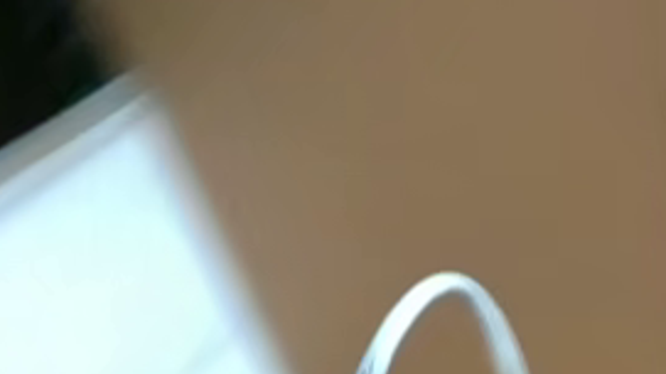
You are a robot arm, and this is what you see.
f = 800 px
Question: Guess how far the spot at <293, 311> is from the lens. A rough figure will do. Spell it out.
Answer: seven hundred thirty-nine millimetres

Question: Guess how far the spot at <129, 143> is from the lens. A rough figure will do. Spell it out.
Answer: six hundred ninety-nine millimetres

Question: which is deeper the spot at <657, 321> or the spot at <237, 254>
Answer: the spot at <237, 254>

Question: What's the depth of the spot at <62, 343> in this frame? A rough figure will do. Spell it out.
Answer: six hundred forty-six millimetres

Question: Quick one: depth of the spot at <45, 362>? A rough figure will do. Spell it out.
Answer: six hundred thirty-four millimetres

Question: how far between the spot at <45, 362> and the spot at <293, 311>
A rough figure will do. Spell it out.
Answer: two hundred twenty-three millimetres

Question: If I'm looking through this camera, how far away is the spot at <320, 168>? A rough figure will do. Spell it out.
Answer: six hundred fifteen millimetres

